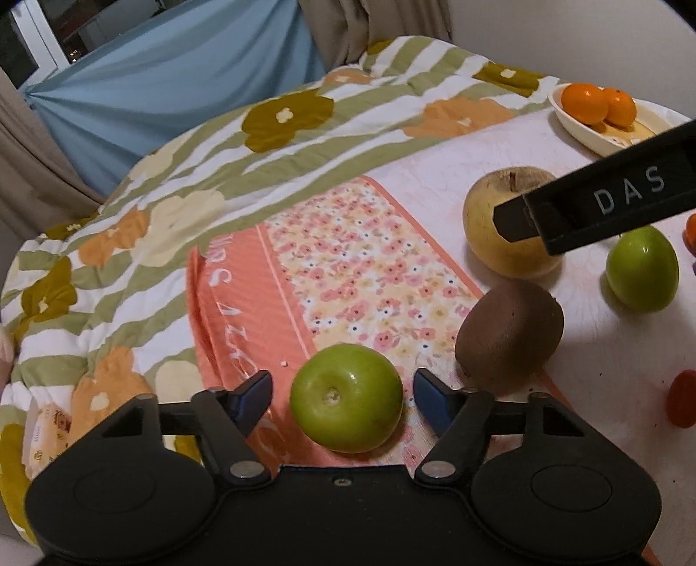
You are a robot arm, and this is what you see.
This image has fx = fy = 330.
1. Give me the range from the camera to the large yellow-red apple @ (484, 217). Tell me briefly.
Somewhere near 16 centimetres.
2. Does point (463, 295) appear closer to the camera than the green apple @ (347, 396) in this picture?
No.
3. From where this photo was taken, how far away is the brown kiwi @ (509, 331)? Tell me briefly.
Somewhere near 14 centimetres.
